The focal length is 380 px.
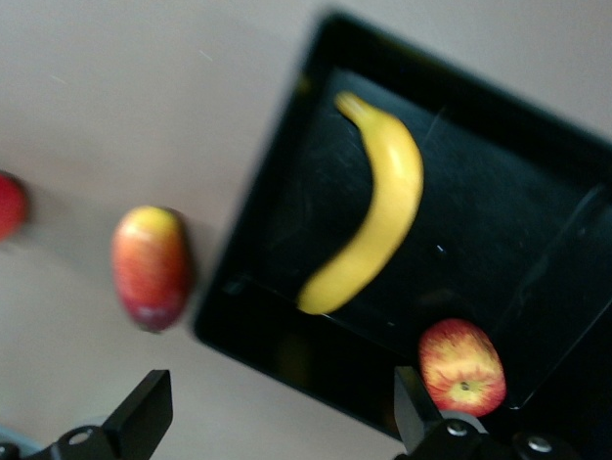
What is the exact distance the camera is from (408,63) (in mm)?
232

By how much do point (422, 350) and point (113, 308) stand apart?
32.1cm

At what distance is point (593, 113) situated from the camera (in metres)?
0.288

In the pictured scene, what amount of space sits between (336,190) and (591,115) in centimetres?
20.6

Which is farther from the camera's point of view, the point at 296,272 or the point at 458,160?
the point at 296,272

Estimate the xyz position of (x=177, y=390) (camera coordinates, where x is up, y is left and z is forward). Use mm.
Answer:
(-181, 146, 427)

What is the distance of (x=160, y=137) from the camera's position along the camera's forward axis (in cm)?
34.9

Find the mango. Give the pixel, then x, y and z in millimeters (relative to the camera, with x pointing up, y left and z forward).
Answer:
(151, 267), at (-33, 136, 332)

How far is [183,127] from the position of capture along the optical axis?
34.3 cm

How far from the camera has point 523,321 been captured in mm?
339

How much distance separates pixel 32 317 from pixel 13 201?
14.8 centimetres

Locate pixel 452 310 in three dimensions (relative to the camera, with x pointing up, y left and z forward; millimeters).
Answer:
(-74, -135, 347)

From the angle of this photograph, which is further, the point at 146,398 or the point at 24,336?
the point at 24,336

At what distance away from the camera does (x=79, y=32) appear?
0.334 metres

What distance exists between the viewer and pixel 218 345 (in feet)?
0.907

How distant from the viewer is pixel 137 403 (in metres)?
0.122

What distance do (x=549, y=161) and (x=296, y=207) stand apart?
210 millimetres

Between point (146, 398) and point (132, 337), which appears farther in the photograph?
point (132, 337)
